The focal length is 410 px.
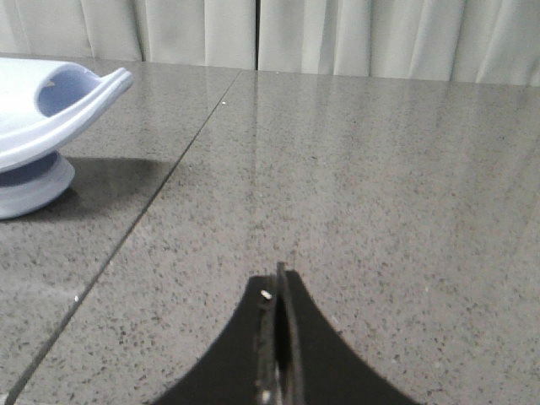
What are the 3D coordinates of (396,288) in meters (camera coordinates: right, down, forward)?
(0.074, 0.055, 0.239)

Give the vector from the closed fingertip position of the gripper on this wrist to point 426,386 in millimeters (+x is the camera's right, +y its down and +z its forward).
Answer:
(66, 53, 66)

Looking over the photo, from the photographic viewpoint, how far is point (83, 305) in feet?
0.714

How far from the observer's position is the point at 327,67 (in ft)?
2.321

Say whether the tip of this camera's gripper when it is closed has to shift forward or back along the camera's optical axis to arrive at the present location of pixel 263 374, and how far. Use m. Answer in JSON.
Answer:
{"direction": "back", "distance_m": 0.047}

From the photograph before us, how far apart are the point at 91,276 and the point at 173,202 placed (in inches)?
3.58

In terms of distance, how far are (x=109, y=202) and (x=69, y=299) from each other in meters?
0.101

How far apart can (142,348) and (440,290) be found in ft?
0.538

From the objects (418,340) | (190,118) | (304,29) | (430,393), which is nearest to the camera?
(430,393)

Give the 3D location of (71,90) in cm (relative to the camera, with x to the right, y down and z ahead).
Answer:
(-14.4, -7.5, 30.7)

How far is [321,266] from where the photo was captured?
253 millimetres

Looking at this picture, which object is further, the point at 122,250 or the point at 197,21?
the point at 197,21

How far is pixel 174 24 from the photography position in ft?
2.328

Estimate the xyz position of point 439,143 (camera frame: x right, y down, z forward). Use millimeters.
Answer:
(183, -52, 444)

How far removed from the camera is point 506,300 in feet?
0.765

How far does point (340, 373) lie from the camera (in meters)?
0.068

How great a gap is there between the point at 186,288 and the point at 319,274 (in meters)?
0.078

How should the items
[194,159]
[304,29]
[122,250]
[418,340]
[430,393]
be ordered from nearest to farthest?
1. [430,393]
2. [418,340]
3. [122,250]
4. [194,159]
5. [304,29]

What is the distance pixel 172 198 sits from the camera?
0.317 meters

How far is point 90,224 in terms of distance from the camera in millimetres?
283

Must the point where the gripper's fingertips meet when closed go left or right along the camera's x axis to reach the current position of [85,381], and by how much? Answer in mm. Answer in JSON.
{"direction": "left", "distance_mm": 80}

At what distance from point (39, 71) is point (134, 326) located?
0.619ft

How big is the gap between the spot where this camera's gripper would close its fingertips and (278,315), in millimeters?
22

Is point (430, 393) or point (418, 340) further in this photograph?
point (418, 340)

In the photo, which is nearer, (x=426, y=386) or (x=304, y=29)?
(x=426, y=386)

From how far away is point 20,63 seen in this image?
0.946 ft
